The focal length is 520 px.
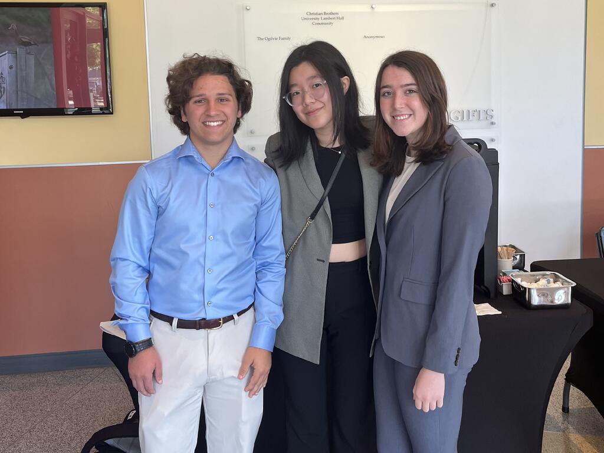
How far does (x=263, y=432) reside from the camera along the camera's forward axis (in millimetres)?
2045

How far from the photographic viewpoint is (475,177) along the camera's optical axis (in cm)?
136

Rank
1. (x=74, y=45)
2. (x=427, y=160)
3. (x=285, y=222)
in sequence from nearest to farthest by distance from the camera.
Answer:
(x=427, y=160), (x=285, y=222), (x=74, y=45)

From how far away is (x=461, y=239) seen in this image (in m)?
1.35

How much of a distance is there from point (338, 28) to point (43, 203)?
218 centimetres

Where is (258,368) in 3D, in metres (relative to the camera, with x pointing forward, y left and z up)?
(1.60, 0.14, -0.44)

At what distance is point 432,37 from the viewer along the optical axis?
3336 millimetres

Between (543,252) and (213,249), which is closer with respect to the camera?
(213,249)

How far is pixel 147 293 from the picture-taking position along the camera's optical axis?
61.7 inches

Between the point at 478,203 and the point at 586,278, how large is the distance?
52.8 inches

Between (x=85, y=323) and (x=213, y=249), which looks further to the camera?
(x=85, y=323)

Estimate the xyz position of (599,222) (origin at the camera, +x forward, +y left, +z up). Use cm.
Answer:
(362, -207, 3)

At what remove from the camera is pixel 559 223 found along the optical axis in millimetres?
3596

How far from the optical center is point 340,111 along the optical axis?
1721 millimetres

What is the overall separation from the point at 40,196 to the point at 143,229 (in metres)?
2.14

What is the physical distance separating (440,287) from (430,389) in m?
0.28

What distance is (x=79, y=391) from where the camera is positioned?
314 cm

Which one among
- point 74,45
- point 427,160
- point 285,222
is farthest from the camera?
point 74,45

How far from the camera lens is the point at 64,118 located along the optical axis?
127 inches

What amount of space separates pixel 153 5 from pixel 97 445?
8.14 feet

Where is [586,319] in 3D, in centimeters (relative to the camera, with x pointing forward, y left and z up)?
(185, -101, -33)

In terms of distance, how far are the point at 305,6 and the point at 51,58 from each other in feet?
5.17
